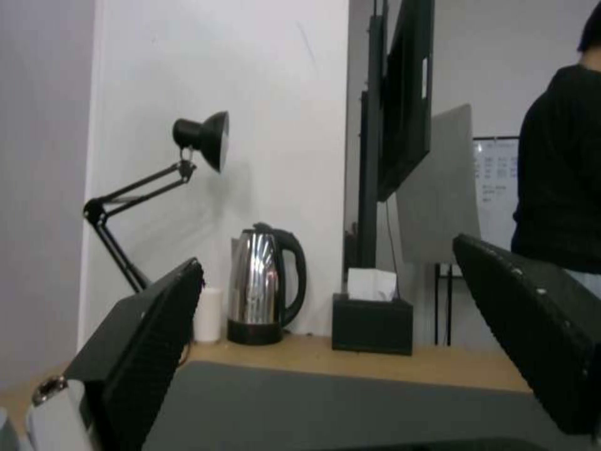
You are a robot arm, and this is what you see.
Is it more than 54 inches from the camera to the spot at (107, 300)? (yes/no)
No

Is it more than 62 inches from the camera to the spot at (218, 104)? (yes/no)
No

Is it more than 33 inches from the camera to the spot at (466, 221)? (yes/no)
Yes

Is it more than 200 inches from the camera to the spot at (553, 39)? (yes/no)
No

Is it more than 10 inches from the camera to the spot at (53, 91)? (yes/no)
Yes

